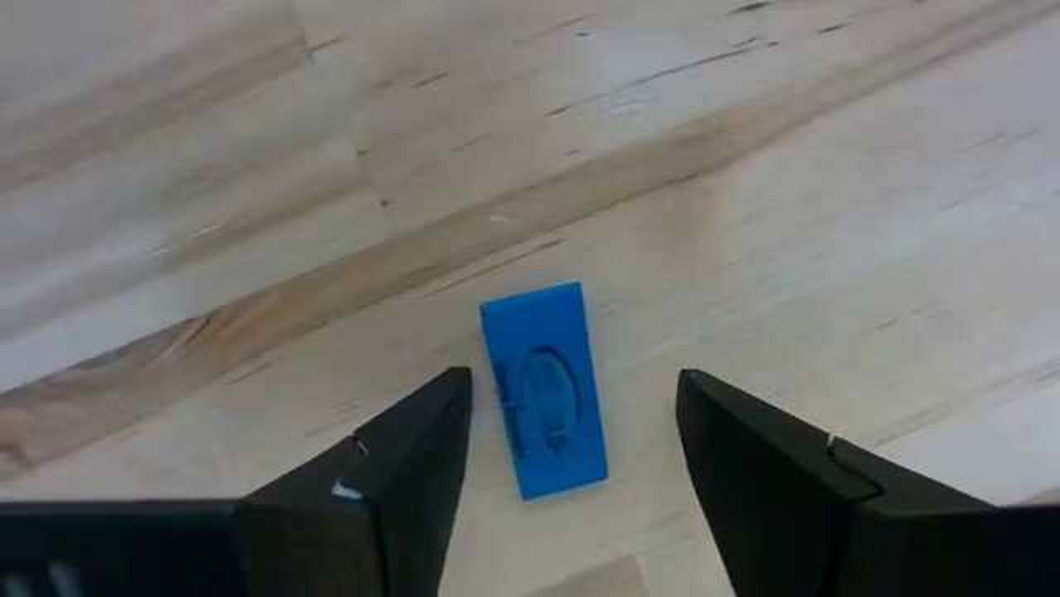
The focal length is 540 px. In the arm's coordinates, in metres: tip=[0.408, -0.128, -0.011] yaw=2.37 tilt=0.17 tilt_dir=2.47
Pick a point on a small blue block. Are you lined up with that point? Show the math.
Small blue block: at (544, 412)
Going straight down, the gripper lands at: (583, 397)
Error right in the picture ~ -0.009 m
Error up in the picture ~ -0.003 m
Picture right, in the arm's axes = (cos(yaw), sin(yaw)) = (cos(2.37), sin(2.37)) = (-0.717, 0.697)
Picture up, in the arm's axes = (-sin(yaw), cos(yaw)) = (-0.697, -0.717)
Move = error right * picture right + error up * picture up = -0.009 * (-0.717, 0.697) + (-0.003) * (-0.697, -0.717) = (0.009, -0.004) m
New position = tip + move = (0.408, -0.128) + (0.009, -0.004) = (0.417, -0.132) m
Distance to move = sqrt(0.009**2 + (-0.004)**2) = 0.010 m
Lined up (within 0.02 m)? 0.010 < 0.02, so yes
